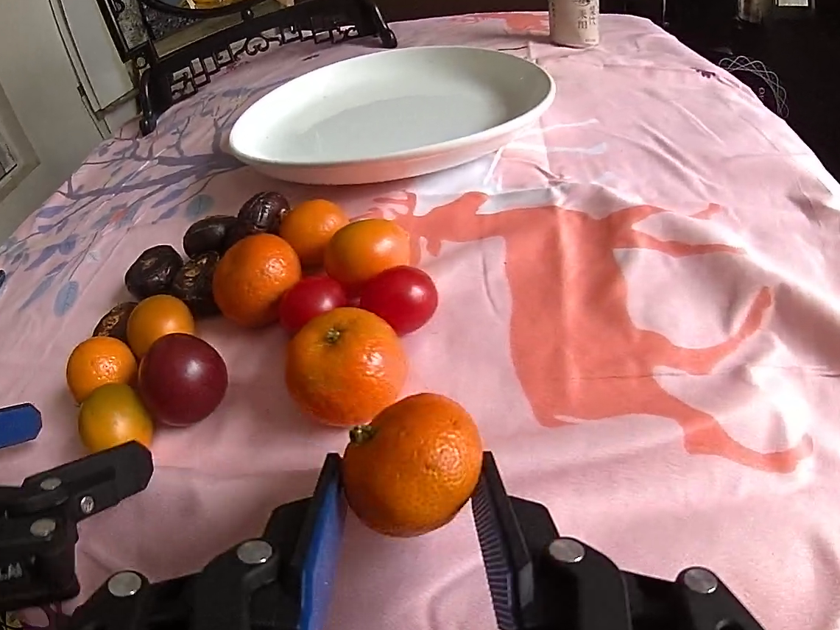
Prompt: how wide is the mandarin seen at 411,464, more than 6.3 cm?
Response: no

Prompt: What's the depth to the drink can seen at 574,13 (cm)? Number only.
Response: 41.0

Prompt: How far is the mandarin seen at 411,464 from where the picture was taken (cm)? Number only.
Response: 10.0

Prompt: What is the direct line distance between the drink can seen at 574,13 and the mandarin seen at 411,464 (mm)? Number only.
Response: 569

